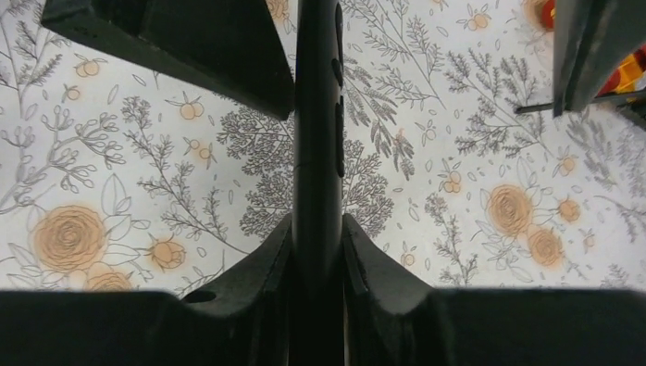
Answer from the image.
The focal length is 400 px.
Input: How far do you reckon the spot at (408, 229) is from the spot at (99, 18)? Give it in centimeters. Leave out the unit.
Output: 23.9
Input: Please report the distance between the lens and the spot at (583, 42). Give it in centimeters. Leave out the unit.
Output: 7.5
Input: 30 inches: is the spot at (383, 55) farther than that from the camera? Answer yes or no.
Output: No
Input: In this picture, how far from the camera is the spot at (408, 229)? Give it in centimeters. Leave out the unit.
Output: 28.7
